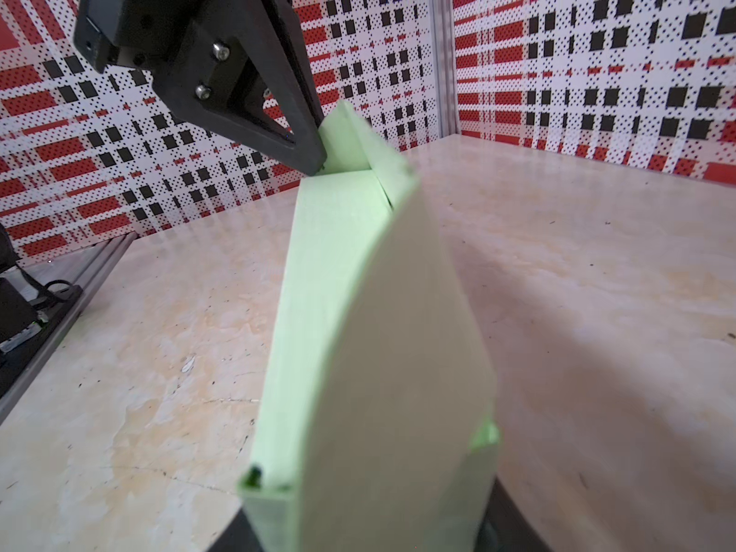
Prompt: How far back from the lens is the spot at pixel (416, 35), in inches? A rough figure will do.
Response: 26 inches

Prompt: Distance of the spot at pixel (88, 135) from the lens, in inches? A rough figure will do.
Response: 21 inches

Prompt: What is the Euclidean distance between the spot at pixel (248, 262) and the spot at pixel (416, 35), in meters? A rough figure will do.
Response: 0.59 meters

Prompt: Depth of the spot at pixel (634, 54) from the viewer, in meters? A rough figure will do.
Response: 0.39 meters

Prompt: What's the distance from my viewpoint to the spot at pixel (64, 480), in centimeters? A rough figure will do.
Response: 21 centimeters

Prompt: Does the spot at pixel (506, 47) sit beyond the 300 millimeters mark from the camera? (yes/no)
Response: Yes

